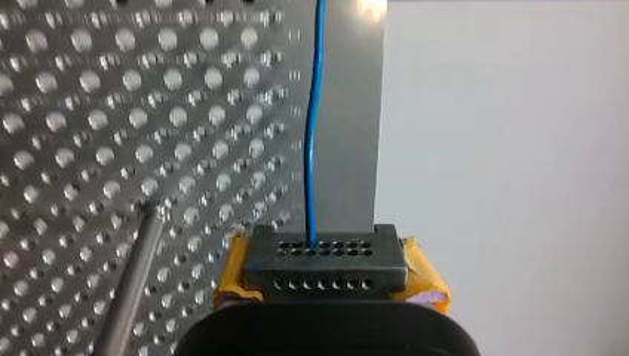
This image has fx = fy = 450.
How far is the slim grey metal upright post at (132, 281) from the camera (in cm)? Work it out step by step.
True size ≈ 1.1 cm
Edges: (120, 278), (144, 285)
Apparent size = √((144 - 120)² + (285 - 278)²) = 25 px
Depth = focal length × true size / apparent size = 450 × 1.1 / 25 = 19.8 cm
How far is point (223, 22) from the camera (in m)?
0.223
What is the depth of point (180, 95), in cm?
23.4
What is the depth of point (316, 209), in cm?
27.5
